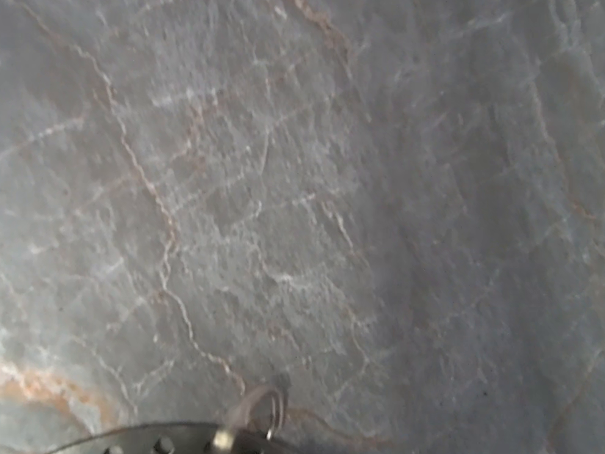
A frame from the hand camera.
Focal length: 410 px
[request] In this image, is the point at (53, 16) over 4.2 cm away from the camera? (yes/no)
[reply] yes
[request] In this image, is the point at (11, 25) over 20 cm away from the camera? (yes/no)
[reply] no
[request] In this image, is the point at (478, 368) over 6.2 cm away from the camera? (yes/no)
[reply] yes
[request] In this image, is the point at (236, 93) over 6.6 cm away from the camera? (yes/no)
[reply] yes
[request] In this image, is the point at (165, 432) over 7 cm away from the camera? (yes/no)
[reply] yes
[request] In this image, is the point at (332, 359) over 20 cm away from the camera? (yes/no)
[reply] no
